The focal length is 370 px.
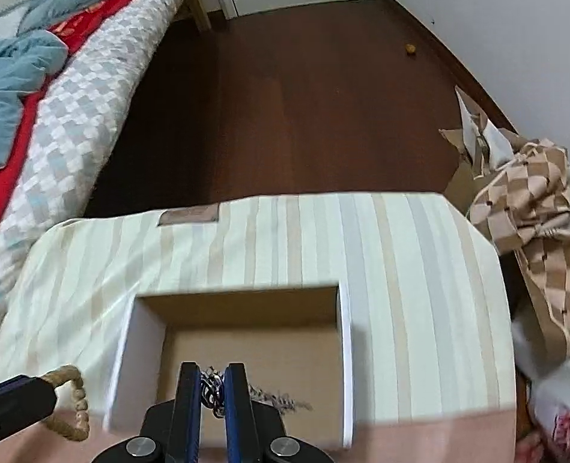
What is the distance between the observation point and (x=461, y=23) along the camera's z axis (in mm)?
1141

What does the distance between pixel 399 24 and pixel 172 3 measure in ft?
3.83

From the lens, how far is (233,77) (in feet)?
4.99

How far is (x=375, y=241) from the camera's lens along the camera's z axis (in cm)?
37.8

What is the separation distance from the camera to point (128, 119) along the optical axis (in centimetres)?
145.8

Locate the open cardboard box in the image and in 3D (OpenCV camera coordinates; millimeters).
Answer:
[345,352], at (44, 82, 247)

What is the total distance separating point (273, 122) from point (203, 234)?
0.95m

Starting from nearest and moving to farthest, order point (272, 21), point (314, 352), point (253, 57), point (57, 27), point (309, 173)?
point (314, 352) → point (309, 173) → point (57, 27) → point (253, 57) → point (272, 21)

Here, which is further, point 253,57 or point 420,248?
point 253,57

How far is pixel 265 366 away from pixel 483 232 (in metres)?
0.50

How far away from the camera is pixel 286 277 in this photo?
1.220 feet

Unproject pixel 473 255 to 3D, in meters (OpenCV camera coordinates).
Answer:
(0.195, 0.018, 0.344)

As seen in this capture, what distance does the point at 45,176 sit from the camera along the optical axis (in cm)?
53.5

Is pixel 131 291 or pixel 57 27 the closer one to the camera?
pixel 131 291

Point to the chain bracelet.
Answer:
(213, 391)

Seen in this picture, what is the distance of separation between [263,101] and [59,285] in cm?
114.4

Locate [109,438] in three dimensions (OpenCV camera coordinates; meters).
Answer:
(-0.161, 0.196, 0.282)

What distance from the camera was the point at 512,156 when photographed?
0.77m

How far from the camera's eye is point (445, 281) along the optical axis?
0.34m
